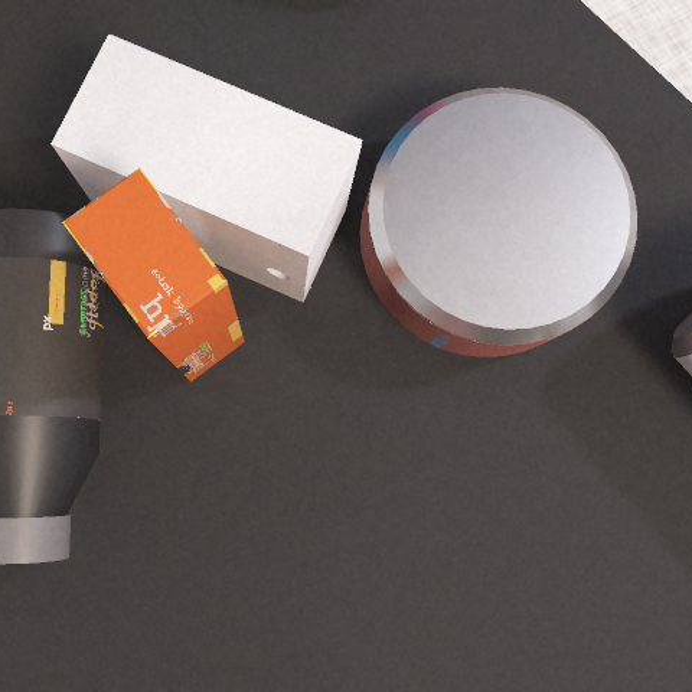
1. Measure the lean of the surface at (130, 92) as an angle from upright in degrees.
90
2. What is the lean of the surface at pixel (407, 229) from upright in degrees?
90
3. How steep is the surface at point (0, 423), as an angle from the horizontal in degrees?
1
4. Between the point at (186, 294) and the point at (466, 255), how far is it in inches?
3.9
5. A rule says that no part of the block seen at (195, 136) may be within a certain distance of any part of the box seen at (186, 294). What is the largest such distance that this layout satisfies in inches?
0.2
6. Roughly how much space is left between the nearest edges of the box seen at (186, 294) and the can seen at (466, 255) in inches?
1.9
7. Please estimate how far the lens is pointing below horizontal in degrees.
80
